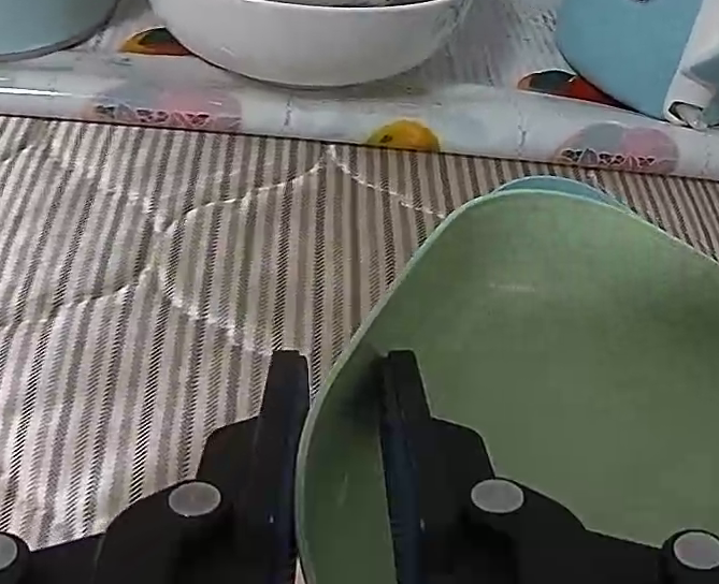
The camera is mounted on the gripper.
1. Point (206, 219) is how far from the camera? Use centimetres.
Around 29.6 centimeters.
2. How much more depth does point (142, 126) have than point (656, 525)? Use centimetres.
Around 17.3 centimeters.
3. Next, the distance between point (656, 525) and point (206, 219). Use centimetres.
Around 22.7 centimeters.
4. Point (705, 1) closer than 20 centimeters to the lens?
No.
